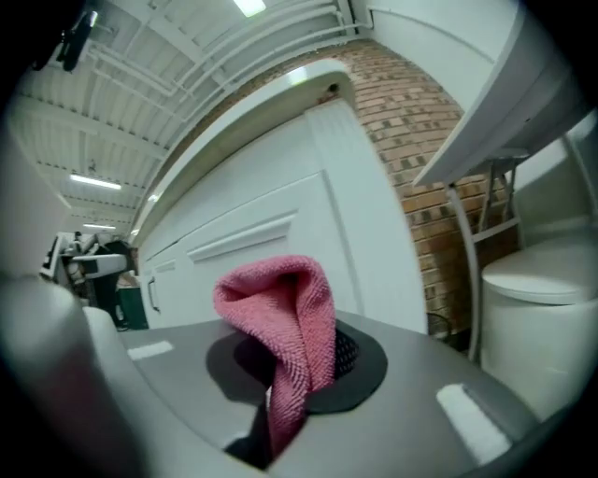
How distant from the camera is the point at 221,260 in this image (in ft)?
0.54

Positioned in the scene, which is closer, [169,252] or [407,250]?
[407,250]

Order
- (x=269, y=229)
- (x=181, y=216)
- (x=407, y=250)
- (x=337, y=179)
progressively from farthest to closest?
1. (x=181, y=216)
2. (x=269, y=229)
3. (x=337, y=179)
4. (x=407, y=250)

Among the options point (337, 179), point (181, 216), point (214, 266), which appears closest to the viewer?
point (337, 179)

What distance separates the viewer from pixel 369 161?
4.03 inches

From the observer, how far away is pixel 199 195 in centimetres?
20.1

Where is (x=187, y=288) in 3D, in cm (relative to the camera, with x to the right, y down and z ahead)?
(-20.4, 9.3, 20.7)

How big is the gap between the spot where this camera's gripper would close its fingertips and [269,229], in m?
0.07

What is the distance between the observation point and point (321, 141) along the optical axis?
12.0 centimetres

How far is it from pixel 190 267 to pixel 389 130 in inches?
34.47

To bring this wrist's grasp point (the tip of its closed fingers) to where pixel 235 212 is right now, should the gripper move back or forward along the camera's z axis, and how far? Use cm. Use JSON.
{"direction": "forward", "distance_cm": 5.0}

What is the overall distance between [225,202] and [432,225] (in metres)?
0.68

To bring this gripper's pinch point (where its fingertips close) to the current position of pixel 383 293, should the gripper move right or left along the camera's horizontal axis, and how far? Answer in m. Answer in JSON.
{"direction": "right", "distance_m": 0.071}

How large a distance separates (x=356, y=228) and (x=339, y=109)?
0.13 m

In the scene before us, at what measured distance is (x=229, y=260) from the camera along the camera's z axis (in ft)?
0.53

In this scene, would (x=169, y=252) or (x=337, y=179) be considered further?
(x=169, y=252)

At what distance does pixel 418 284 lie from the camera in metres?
0.09

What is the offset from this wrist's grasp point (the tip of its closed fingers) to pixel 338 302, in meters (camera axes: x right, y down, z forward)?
(0.039, 0.001, 0.002)

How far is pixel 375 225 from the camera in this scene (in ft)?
0.33

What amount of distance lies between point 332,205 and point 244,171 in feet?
0.39

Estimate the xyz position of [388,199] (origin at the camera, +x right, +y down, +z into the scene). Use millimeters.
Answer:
(68, -29, 97)

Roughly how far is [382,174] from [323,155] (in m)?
0.06

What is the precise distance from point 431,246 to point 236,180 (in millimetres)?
664

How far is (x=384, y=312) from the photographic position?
0.307ft

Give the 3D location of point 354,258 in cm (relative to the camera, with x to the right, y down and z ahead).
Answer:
(4.2, 1.6, 10.5)

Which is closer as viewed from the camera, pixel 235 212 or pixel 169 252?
pixel 235 212

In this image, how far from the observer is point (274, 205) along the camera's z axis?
135 millimetres
